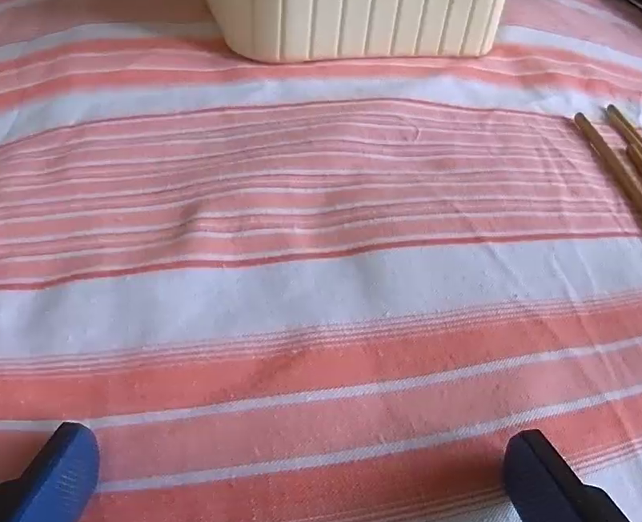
camera to the spot at column 527, row 353 distance pls
Use centimetres. Digits only. 13.5
Where along the depth axis is the spot at column 123, row 183, counting from the camera? Use centimetres. Digits only. 16.5
Depth estimate for the spot at column 190, row 197, please. Use centimetres. Digits only. 16.3
the spot at column 274, row 336 or the spot at column 461, row 170 nearer to camera spot at column 274, row 336
The spot at column 274, row 336 and the spot at column 527, row 353: distance? Use centimetres. Digits only. 7.4
